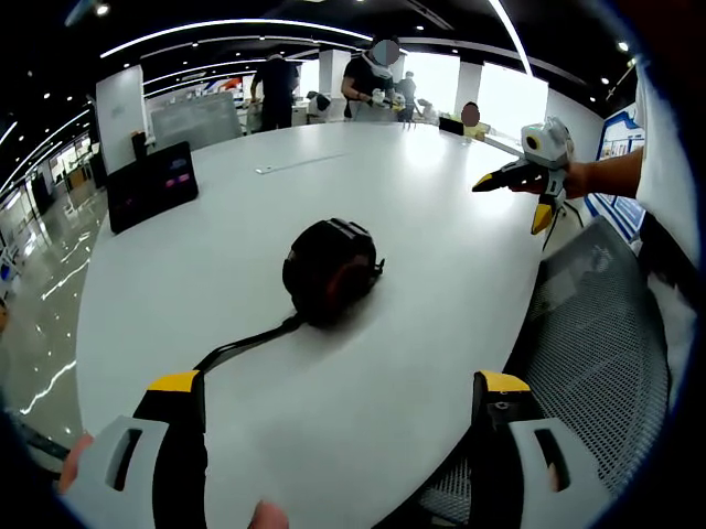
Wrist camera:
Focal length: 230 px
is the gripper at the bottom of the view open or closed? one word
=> open
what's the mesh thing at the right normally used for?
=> it's a chair, used for sitting on.
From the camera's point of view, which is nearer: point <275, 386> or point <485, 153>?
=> Point <275, 386>.
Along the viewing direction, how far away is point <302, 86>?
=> 469.2 cm.
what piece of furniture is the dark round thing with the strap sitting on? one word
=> table
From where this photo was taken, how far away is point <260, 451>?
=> 12.6 cm.
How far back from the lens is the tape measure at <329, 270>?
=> 17.5 cm.
